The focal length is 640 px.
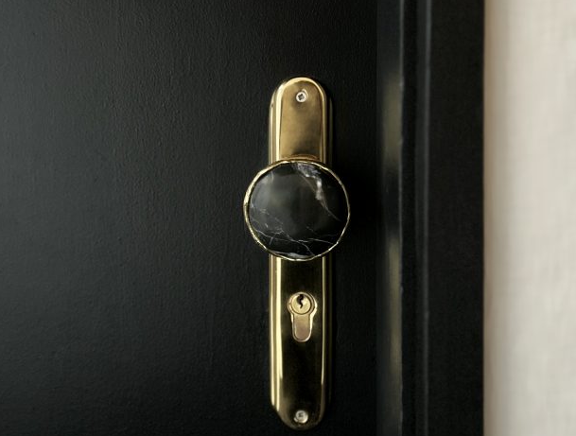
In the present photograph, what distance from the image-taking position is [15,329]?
53cm

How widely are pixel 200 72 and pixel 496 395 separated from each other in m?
0.32

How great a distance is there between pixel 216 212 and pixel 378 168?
14 cm

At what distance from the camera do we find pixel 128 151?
517 millimetres

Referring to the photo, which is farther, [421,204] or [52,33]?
[52,33]

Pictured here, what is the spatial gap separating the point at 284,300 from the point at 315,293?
0.08 feet

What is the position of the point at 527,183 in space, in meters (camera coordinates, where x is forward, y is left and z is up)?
(0.42, -0.16, 0.02)

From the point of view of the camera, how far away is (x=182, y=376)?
0.53 m

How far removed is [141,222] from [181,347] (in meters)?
0.11

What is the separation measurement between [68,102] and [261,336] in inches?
9.6

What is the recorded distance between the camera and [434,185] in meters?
0.39

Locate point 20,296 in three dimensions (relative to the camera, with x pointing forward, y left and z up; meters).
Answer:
(0.52, 0.22, -0.06)

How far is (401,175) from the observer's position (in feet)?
1.36

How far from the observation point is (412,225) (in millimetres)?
413

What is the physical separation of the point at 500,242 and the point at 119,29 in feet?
1.08

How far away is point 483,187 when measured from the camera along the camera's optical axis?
16.0 inches

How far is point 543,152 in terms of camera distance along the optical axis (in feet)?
1.39

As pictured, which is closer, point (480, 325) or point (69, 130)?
point (480, 325)

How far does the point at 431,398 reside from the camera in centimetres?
41

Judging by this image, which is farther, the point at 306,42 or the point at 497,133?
the point at 306,42

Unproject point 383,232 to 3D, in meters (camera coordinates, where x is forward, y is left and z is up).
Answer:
(0.50, -0.07, -0.01)
